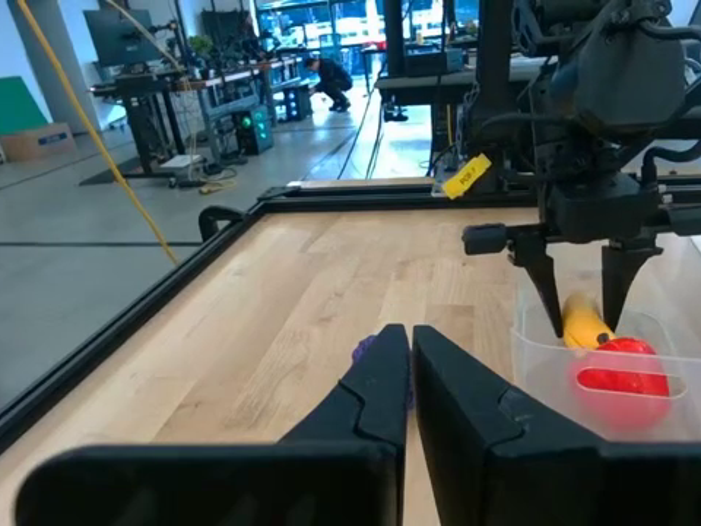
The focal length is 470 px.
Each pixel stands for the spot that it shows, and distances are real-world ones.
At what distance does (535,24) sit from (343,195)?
19.90 inches

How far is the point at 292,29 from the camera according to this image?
15.779 ft

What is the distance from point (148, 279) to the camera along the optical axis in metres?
2.68

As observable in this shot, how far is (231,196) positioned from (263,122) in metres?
1.61

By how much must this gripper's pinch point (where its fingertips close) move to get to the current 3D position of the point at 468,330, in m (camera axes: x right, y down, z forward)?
(0.095, 0.043, 0.327)

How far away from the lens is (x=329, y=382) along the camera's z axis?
1.296 ft

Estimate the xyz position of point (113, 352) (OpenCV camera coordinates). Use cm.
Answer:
(-23.4, 8.9, 47.4)

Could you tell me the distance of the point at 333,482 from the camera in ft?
0.12

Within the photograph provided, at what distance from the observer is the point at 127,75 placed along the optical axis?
12.688ft

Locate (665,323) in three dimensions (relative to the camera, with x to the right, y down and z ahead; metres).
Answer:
(0.280, 0.054, 0.406)

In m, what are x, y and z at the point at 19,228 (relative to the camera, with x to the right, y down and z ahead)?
(-2.608, -0.270, 3.803)

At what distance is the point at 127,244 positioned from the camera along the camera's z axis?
3207 mm

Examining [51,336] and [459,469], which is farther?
[51,336]

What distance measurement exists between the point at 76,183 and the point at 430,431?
18.478 feet

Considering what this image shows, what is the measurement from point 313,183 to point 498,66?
1.326 feet

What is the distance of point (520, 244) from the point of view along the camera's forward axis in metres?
0.36

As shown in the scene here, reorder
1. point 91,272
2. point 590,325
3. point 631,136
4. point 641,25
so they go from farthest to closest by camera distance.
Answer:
1. point 91,272
2. point 590,325
3. point 631,136
4. point 641,25

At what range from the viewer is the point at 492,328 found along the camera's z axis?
436 mm

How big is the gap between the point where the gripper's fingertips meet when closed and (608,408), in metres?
0.23

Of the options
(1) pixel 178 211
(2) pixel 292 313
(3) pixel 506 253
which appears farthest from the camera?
(1) pixel 178 211

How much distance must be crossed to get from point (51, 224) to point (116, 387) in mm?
4013

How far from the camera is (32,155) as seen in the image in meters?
6.00

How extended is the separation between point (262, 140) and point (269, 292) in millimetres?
4756

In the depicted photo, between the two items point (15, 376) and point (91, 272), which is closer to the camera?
point (15, 376)

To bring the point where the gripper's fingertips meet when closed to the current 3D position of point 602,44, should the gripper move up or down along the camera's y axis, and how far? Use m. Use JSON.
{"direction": "up", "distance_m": 0.146}

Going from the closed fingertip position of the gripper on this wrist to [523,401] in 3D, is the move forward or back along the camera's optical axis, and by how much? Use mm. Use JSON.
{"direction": "back", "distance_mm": 40}

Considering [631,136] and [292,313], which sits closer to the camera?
[631,136]
